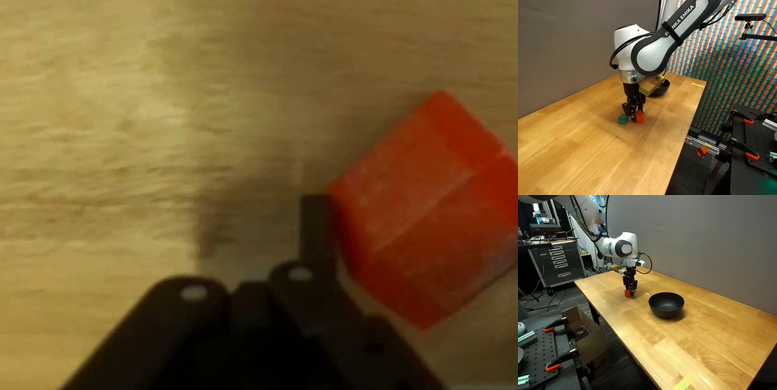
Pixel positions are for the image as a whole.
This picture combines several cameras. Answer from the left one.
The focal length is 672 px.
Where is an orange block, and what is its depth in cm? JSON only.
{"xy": [436, 177], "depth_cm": 14.4}
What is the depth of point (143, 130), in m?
0.17
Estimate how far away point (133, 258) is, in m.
0.18
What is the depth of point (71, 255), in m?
0.18
